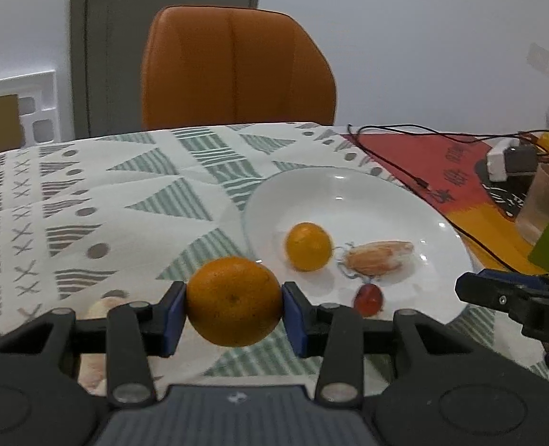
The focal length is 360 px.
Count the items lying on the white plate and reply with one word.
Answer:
Three
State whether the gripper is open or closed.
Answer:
The gripper is closed around an object.
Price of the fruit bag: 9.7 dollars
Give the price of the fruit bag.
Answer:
9.7 dollars
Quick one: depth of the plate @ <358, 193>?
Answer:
roughly 35.5 centimetres
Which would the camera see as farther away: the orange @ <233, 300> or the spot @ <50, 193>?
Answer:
the spot @ <50, 193>
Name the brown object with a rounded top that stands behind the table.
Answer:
It is the back of a chair.
